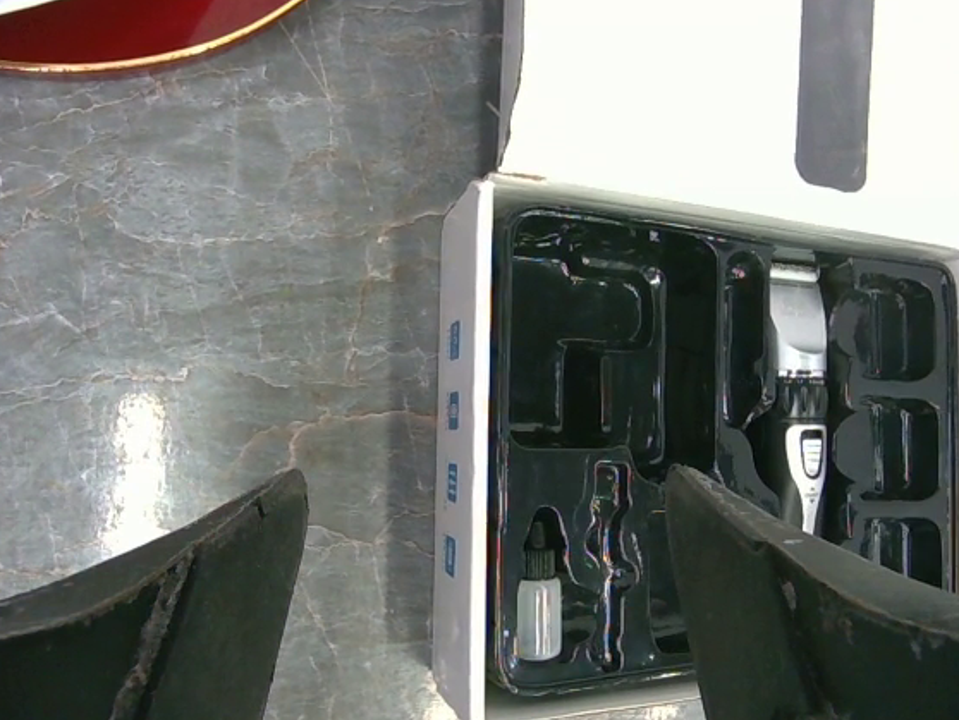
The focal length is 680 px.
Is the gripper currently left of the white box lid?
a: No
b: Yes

b

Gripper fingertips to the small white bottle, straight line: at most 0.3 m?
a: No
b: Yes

b

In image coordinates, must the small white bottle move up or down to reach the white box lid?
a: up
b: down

a

